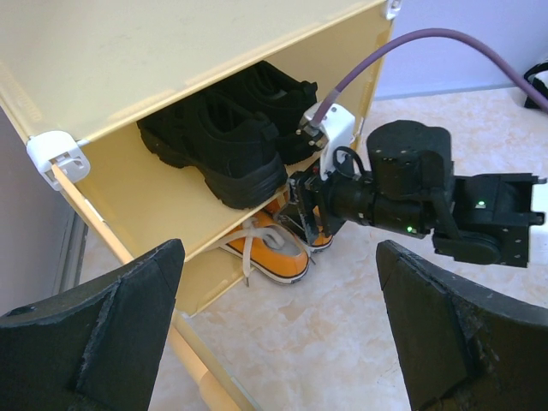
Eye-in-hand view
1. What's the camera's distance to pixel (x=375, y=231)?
~23.1 in.
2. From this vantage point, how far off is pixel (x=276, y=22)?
~11.8 in.
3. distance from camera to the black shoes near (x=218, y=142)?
~14.7 in.
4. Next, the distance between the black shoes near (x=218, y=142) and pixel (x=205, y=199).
~3.5 in.
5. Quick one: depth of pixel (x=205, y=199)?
~16.9 in.
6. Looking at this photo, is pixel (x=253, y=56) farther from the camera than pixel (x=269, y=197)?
No.
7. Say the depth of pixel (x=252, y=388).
~17.5 in.
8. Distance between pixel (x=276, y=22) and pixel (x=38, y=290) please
~21.2 in.
